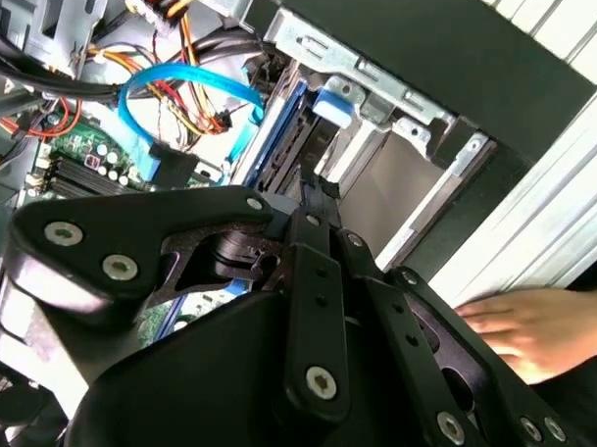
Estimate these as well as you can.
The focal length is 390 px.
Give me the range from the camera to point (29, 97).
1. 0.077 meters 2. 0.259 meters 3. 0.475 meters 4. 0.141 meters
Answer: 2
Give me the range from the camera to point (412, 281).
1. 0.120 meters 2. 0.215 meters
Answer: 1
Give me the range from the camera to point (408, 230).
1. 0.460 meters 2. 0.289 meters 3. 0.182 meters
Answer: 3
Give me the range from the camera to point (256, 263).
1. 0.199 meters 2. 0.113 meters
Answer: 2
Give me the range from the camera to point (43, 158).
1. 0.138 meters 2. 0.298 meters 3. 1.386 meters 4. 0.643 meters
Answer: 2
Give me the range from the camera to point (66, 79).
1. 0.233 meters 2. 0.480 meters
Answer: 1
